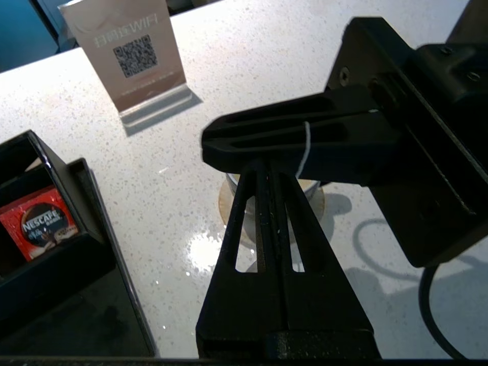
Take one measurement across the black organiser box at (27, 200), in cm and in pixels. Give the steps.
Real span ~ 19.1 cm
Endpoints: (25, 132), (31, 320)
Apparent span = sqrt((31 - 25)**2 + (320 - 132)**2) = 188 px
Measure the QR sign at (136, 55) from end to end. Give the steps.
Real span ~ 4.4 cm
Endpoints: (118, 63), (153, 49)
Apparent span = sqrt((153 - 118)**2 + (63 - 49)**2) = 38 px
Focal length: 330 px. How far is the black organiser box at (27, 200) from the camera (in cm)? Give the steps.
Depth = focal length * real span / apparent span = 330 * 19.1 / 188 = 33.5 cm
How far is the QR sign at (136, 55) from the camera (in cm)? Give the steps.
Depth = focal length * real span / apparent span = 330 * 4.4 / 38 = 38.2 cm
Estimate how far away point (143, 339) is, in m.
0.322
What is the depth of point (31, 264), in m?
0.295
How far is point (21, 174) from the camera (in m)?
0.344
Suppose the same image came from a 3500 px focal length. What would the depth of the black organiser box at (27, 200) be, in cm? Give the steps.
Depth = focal length * real span / apparent span = 3500 * 19.1 / 188 = 355.6 cm
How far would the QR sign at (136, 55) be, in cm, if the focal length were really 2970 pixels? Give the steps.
Depth = focal length * real span / apparent span = 2970 * 4.4 / 38 = 343.9 cm
